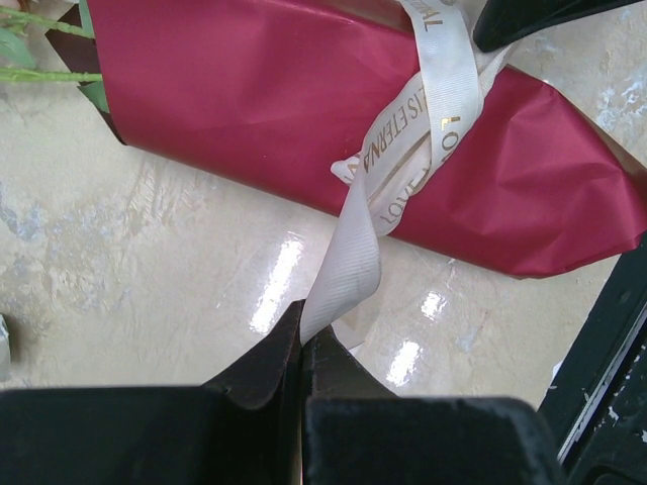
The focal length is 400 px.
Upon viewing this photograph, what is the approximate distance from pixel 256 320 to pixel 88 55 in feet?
0.765

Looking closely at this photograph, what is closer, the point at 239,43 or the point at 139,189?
the point at 239,43

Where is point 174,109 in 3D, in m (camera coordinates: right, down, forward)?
(-0.085, -0.074, 0.213)

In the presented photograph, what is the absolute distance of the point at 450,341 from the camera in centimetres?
28.8

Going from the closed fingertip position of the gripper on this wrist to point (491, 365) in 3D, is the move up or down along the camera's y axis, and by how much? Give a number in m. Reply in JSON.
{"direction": "down", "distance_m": 0.063}

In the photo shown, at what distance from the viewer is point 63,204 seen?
1.000 ft

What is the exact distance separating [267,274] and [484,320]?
0.163 metres

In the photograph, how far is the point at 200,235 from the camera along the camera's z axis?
0.974 feet

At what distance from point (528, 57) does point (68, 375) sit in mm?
424

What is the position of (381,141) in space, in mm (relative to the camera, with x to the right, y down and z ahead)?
(25, -50, 191)

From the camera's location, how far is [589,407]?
286 mm

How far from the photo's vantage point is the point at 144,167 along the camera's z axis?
295mm

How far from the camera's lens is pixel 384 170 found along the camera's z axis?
19.6cm

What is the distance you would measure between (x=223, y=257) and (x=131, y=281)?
3.08 inches

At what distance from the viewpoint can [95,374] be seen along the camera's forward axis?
12.59 inches

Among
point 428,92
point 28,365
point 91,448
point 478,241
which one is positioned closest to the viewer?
point 91,448

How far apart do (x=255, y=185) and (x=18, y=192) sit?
20.7 cm

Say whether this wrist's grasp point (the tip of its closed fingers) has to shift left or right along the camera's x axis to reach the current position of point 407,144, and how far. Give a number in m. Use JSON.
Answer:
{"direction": "right", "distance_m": 0.045}

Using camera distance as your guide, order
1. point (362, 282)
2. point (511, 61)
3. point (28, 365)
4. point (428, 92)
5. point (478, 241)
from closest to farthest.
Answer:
point (362, 282) → point (428, 92) → point (478, 241) → point (511, 61) → point (28, 365)

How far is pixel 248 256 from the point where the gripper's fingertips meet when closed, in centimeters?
15.7

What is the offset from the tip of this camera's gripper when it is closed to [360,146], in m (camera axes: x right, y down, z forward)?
(0.025, -0.078, 0.065)

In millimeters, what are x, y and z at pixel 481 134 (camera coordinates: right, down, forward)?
(83, -61, 214)

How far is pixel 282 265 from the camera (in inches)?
11.56

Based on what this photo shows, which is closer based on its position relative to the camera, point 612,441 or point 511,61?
point 511,61

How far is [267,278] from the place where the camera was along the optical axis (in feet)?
0.971

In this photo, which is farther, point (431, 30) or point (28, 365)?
point (28, 365)

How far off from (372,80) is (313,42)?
0.109 feet
